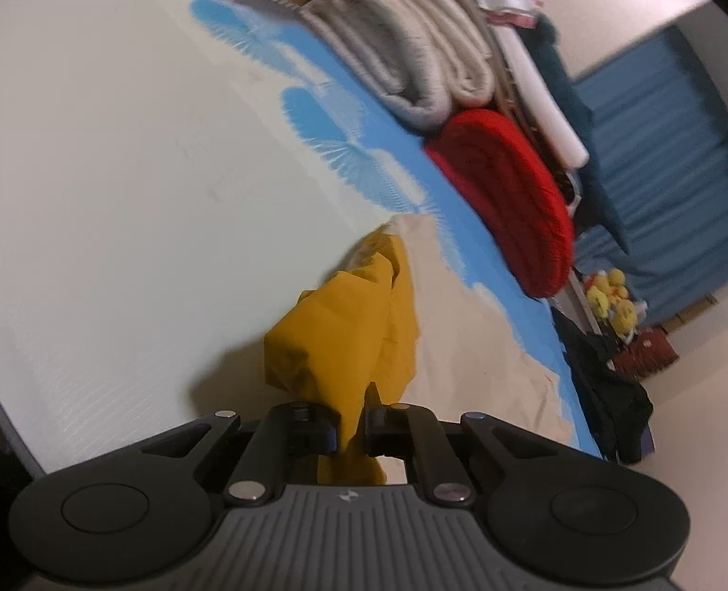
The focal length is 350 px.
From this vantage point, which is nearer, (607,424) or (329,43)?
(329,43)

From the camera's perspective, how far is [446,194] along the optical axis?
789 mm

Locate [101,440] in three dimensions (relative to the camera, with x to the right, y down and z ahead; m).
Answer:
(-0.115, 0.063, 0.112)

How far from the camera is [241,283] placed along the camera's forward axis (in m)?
0.221

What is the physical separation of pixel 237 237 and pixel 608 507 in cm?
25.1

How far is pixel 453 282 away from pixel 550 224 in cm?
63.2

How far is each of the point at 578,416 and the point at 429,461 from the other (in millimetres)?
1058

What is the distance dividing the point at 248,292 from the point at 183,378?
7.9 centimetres

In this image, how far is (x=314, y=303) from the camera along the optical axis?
0.141 m

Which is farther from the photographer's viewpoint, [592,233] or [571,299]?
[592,233]

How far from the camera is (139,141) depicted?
20.4cm

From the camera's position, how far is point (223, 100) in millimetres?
311

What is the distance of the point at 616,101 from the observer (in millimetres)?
1412

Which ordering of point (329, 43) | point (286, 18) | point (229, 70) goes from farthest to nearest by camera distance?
point (329, 43) > point (286, 18) > point (229, 70)

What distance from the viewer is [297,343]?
5.00 inches

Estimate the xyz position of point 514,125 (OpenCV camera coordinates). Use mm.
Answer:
(424, -477, 834)

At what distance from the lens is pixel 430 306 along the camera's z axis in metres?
0.304

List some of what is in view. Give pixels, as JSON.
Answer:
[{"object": "yellow cloth sleeve", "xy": [343, 339]}]
